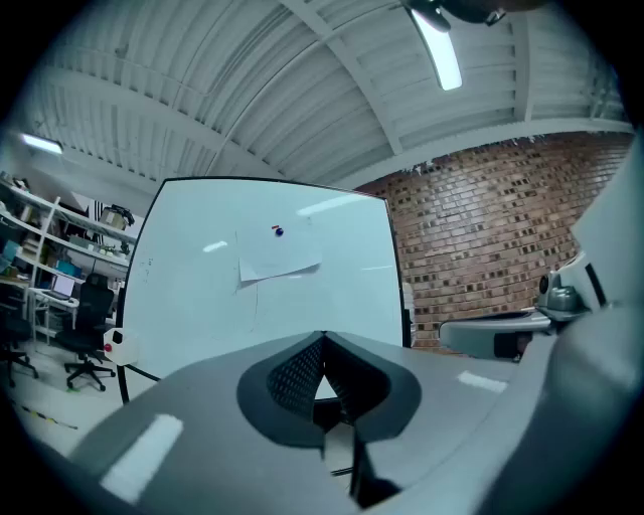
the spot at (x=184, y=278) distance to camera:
16 inches
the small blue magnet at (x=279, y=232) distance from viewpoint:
21 inches
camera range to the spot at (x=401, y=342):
20 inches
